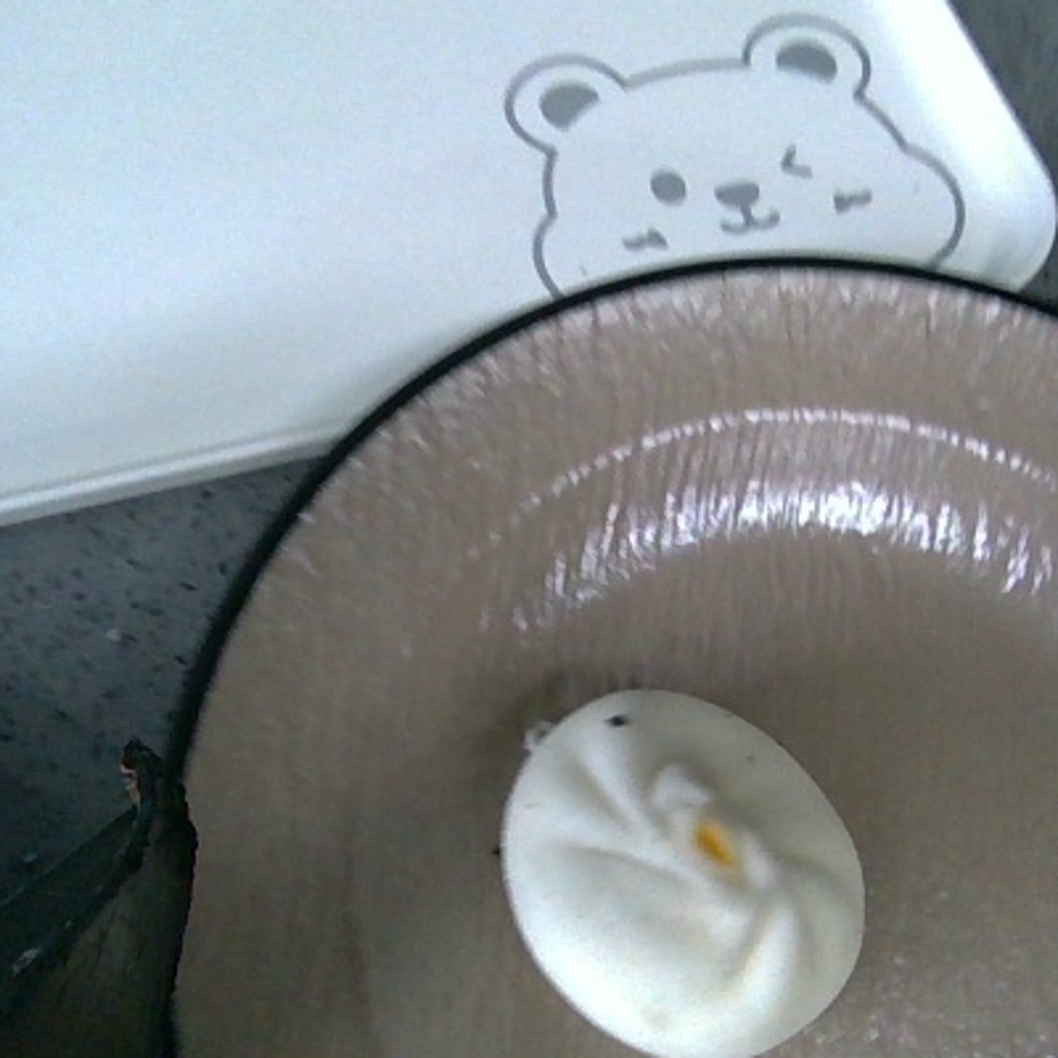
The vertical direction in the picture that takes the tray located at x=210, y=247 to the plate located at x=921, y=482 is down.
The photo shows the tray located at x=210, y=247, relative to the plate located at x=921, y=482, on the left.
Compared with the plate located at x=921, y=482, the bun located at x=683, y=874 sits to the left in the photo.
